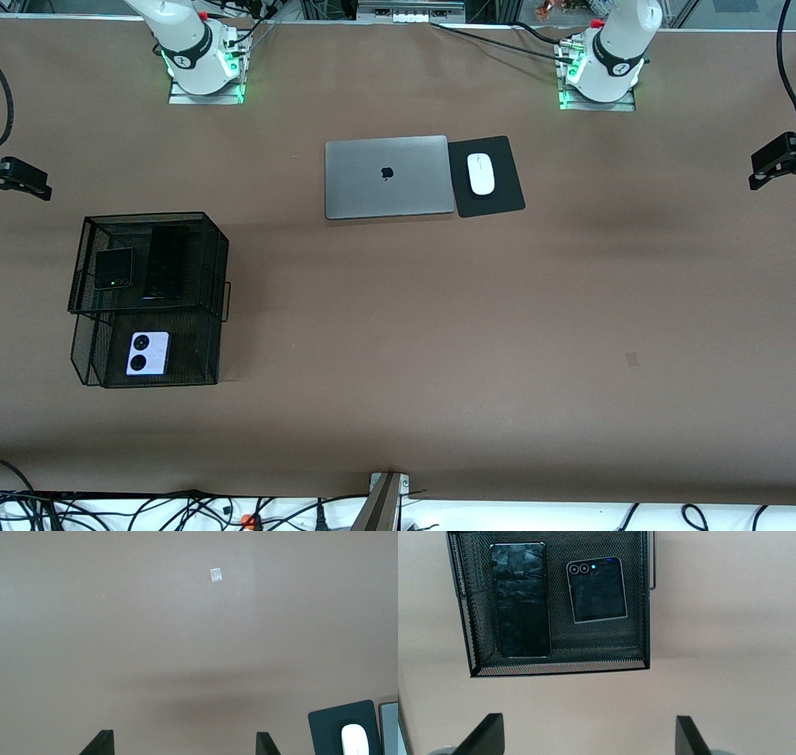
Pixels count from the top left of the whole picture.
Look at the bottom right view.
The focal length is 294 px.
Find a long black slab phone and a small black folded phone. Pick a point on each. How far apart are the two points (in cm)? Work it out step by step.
Long black slab phone: at (522, 600), depth: about 38.7 cm
Small black folded phone: at (595, 589), depth: about 38.6 cm
Offset in the image plane: about 9.8 cm
Depth offset = 38.7 - 38.6 = 0.1 cm
Total distance = sqrt(offset in the image plane^2 + depth offset^2) = sqrt(9.8^2 + 0.1^2) = 9.8 cm
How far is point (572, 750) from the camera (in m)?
0.600
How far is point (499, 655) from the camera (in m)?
0.444
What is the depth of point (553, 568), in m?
0.393
